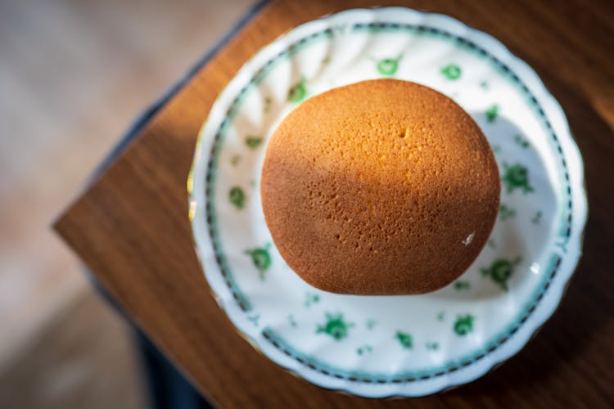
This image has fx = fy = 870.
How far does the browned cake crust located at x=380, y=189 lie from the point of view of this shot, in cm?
Approx. 32.1 cm
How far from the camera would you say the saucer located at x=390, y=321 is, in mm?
Approx. 352 mm
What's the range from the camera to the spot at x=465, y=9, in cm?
Approx. 36.2 cm
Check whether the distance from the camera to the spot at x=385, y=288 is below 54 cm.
Yes
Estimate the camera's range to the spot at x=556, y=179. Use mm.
Approx. 343 mm
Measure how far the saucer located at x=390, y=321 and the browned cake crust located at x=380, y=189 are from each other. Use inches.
Approx. 2.4 in
